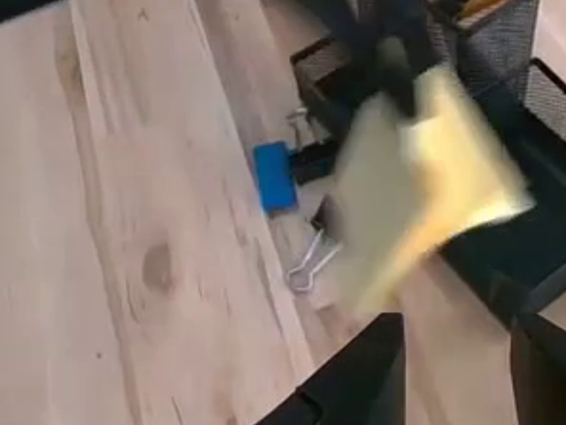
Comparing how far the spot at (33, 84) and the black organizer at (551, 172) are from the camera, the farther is the spot at (33, 84).
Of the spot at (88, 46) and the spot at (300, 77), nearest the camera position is the spot at (300, 77).
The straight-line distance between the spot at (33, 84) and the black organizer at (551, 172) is 13.7in.
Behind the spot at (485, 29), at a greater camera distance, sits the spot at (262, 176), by 3.4in.
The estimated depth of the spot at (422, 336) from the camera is 12.2in.
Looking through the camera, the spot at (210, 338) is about 13.2in away.
